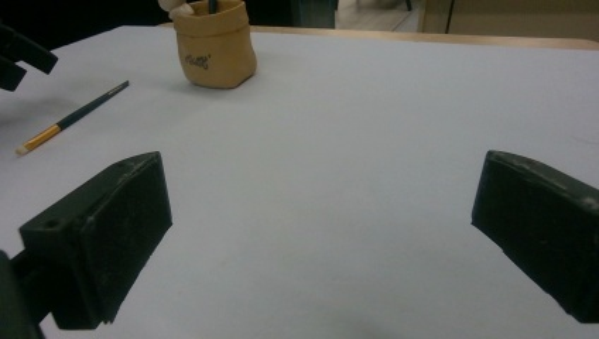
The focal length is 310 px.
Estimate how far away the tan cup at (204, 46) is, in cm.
34.1
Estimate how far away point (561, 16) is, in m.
1.174
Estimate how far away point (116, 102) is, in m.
0.348
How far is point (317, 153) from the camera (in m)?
0.229
